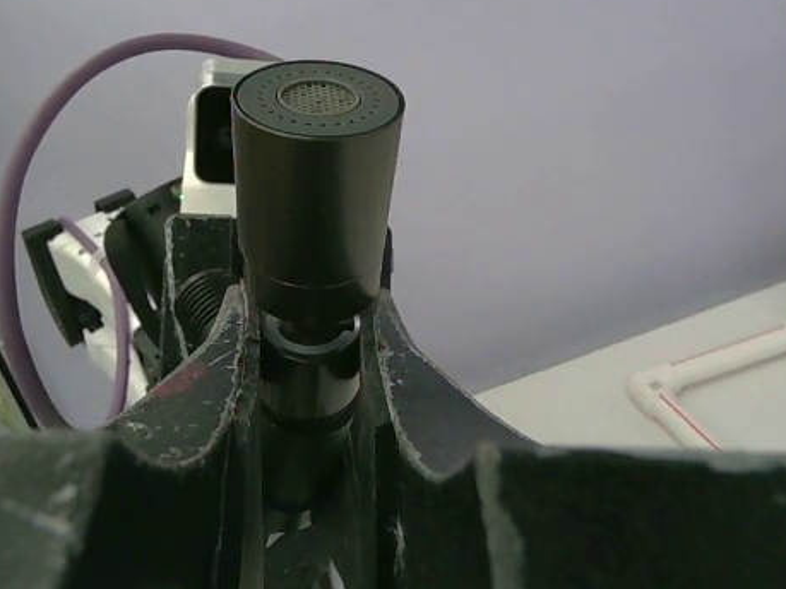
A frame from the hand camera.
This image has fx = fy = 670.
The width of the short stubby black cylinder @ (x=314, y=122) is 26mm.
